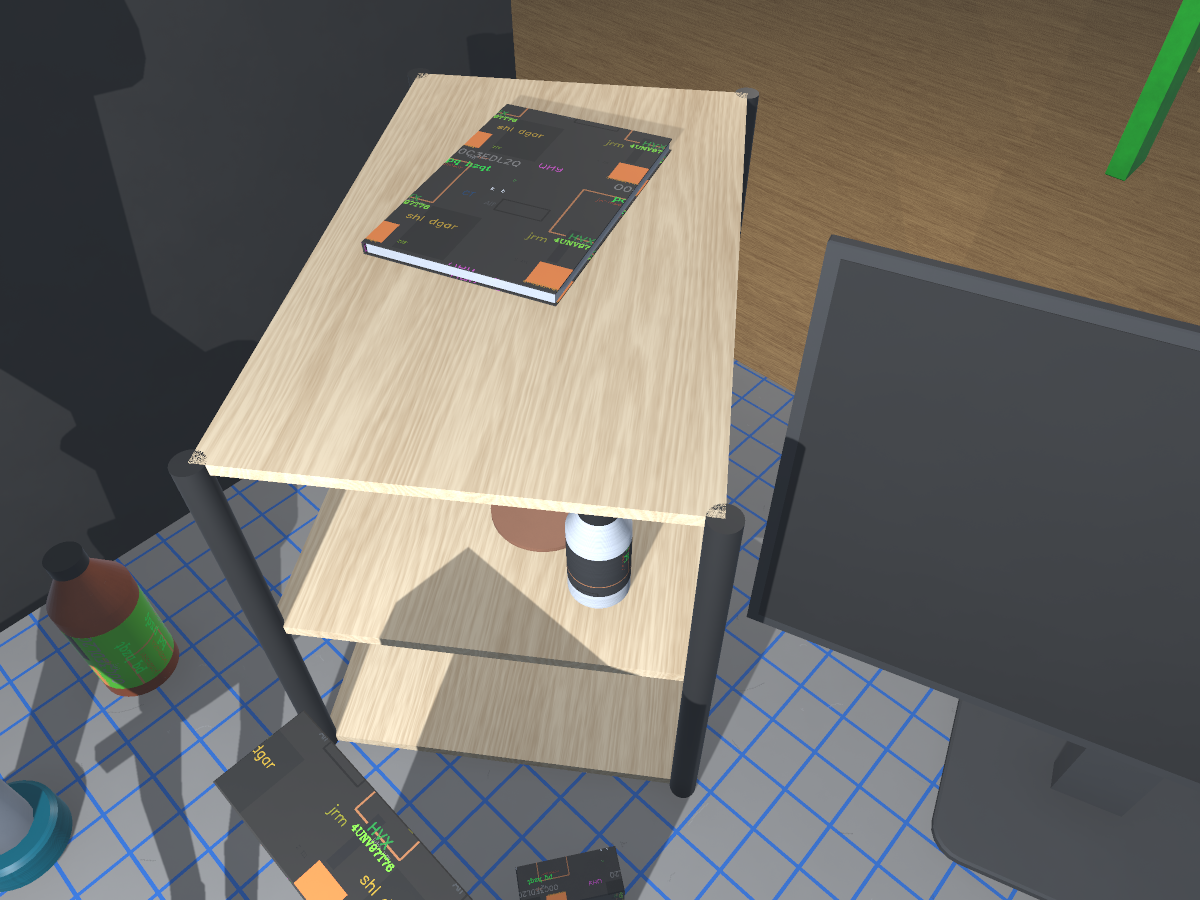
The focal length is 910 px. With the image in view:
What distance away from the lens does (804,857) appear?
0.726 metres

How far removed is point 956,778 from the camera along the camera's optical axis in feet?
2.491

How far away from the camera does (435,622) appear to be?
660 millimetres

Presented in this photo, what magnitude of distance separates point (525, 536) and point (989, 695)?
0.374 m

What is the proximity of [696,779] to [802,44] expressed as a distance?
3119 mm

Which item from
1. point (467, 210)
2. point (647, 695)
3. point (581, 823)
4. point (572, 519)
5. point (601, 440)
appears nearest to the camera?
point (601, 440)

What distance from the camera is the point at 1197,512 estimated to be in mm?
501

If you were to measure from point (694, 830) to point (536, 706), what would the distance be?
6.69 inches

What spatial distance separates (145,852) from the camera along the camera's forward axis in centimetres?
72.9

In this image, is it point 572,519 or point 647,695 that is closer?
point 572,519

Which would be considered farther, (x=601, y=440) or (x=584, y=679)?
(x=584, y=679)

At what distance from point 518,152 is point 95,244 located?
16.76 inches

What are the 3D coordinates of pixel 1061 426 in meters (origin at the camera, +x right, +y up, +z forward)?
(0.255, 0.013, 0.501)

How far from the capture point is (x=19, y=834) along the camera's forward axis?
0.698m

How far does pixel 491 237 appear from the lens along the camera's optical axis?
0.664 metres

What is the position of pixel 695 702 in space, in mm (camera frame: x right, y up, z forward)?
(67, -177, 635)

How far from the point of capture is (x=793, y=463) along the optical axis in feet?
2.008

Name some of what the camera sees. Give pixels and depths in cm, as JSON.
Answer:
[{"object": "bottle", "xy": [598, 558], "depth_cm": 62.2}]
